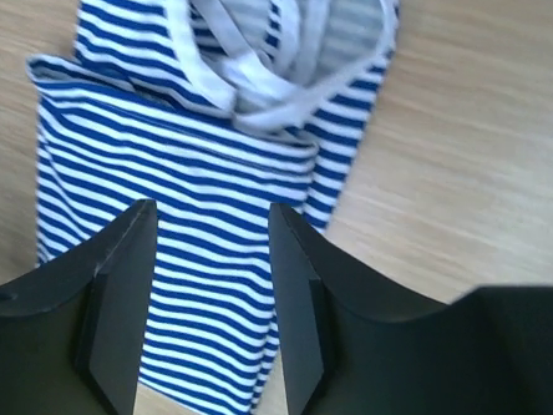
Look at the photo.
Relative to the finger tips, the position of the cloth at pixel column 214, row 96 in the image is higher.
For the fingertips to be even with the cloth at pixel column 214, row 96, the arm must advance 0.099 meters.
